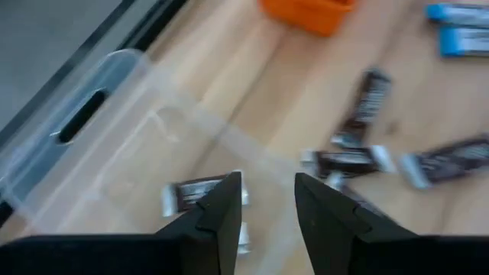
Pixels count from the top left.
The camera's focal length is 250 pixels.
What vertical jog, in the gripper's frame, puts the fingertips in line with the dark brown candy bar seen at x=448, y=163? down by 3.7 cm
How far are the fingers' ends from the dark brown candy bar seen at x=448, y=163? 19.7 cm
